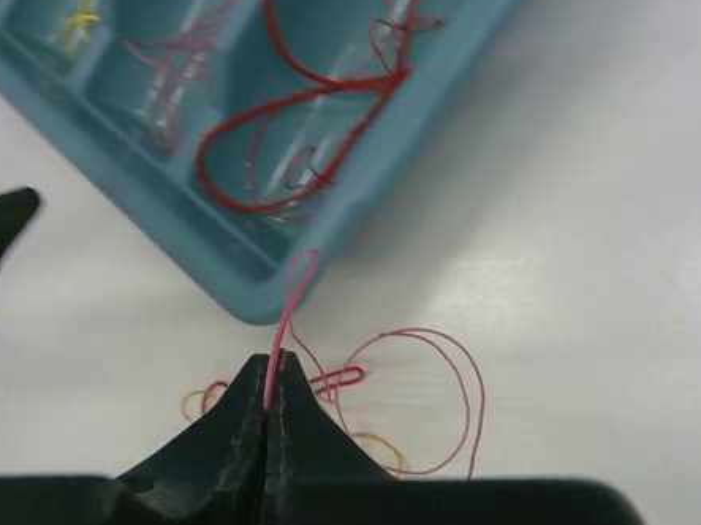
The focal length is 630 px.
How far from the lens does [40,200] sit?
0.249 m

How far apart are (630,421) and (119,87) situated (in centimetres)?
38.3

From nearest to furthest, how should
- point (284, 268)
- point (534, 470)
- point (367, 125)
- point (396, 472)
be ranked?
point (284, 268) → point (534, 470) → point (396, 472) → point (367, 125)

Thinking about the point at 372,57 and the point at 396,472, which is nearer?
the point at 396,472

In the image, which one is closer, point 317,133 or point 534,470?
point 534,470

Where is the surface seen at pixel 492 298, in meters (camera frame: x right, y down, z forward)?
(0.076, 0.019, 0.343)

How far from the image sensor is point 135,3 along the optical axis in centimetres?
41.7

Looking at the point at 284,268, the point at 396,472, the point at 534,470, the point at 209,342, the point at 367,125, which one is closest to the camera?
the point at 284,268

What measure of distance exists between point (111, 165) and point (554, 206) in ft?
0.789

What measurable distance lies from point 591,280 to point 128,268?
0.303 m

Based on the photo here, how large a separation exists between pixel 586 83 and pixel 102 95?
1.021 feet

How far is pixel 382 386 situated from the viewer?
0.360 m

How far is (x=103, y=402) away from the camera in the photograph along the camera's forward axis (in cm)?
43.5

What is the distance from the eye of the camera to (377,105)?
1.236 ft

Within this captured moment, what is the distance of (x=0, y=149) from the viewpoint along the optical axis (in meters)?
0.507

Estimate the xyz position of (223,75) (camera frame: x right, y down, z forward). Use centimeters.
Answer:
(-7.3, -10.7, 35.7)

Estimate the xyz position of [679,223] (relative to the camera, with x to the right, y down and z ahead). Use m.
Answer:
(0.158, -0.018, 0.315)

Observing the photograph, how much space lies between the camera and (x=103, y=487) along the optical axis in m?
0.033

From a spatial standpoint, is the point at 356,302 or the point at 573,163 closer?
the point at 573,163

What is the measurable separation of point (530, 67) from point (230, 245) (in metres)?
0.189

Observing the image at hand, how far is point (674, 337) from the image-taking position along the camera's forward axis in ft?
1.013

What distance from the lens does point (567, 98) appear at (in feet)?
1.124

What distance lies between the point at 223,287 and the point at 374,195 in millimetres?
86
